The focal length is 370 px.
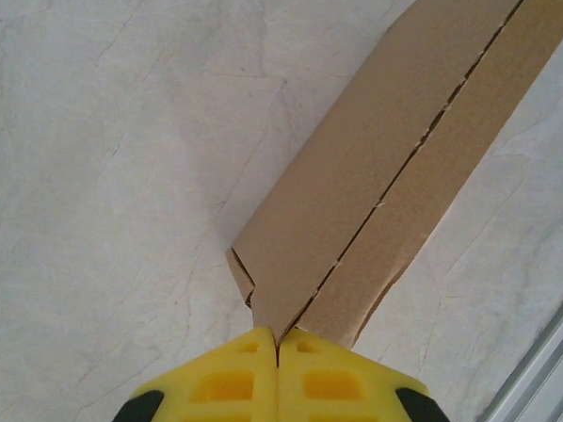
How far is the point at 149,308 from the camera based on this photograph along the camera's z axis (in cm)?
24.7

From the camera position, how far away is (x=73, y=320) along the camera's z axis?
240 millimetres

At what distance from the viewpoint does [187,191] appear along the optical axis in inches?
9.93

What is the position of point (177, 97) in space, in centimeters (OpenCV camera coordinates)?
(-7.1, -7.8, 25.2)

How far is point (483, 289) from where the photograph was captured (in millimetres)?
286

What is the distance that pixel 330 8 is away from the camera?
10.61 inches

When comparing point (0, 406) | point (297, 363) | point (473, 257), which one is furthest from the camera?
point (473, 257)

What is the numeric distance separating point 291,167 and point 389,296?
120 millimetres

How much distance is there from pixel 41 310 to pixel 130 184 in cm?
10.0

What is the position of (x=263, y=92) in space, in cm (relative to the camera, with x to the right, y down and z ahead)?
(-1.3, -8.4, 26.1)

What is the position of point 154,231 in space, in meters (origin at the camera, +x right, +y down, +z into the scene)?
(-0.086, 0.014, 0.248)

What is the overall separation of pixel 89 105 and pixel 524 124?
0.32 metres

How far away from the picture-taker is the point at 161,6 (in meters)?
0.25

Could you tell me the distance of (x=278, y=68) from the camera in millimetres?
263

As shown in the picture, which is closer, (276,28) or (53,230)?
(53,230)

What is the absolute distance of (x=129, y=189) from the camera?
0.25 meters

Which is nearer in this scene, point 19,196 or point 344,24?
point 19,196

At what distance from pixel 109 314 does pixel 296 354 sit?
209 millimetres

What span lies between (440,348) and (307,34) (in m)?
0.25

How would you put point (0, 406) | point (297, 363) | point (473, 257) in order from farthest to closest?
1. point (473, 257)
2. point (0, 406)
3. point (297, 363)

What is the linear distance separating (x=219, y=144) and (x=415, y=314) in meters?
0.19

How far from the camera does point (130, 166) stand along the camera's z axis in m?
0.25

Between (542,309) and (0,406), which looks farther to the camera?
(542,309)
